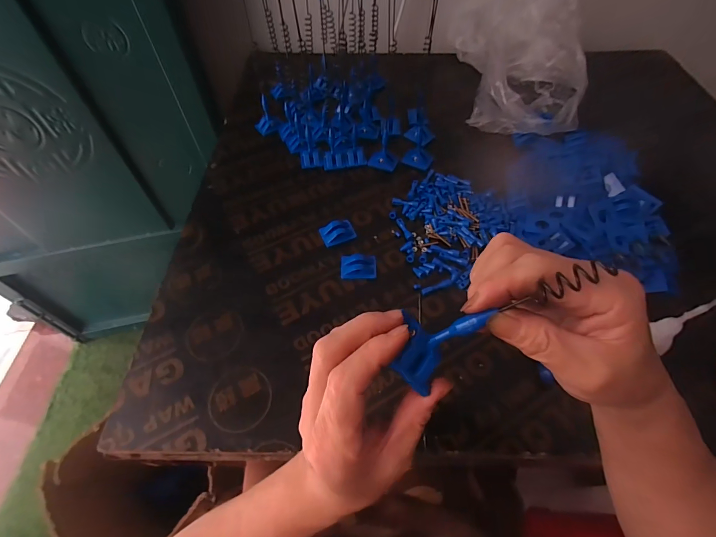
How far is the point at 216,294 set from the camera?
0.426 meters

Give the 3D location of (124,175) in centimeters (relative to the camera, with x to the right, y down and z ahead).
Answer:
(-54.0, -21.5, 81.3)

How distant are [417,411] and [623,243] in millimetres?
405

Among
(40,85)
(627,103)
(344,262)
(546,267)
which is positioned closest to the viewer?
(546,267)

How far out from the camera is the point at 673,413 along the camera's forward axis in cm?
19.9

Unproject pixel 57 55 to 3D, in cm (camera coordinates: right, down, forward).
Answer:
(-52.0, -36.9, 60.8)

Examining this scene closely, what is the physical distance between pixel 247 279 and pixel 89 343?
45.91 inches

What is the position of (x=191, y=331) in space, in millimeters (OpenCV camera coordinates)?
(-188, 71, 395)

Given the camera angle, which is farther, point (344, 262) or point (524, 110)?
point (524, 110)

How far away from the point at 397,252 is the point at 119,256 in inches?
45.37

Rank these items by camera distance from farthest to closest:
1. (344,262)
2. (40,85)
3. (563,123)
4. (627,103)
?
1. (627,103)
2. (40,85)
3. (563,123)
4. (344,262)

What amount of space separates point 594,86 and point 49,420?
1.817 metres

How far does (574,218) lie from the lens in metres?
0.470

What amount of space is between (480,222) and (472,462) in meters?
0.349

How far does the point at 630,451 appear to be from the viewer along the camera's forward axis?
0.239m

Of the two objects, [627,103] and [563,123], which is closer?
[563,123]

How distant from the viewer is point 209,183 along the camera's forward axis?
54.4 centimetres

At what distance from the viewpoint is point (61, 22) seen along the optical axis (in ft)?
1.945

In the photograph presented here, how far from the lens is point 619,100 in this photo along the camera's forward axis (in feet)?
2.691

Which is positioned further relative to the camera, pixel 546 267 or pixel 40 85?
pixel 40 85

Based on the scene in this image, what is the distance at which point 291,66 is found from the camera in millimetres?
639

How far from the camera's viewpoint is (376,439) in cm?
20.5

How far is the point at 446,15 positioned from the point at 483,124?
1.084ft
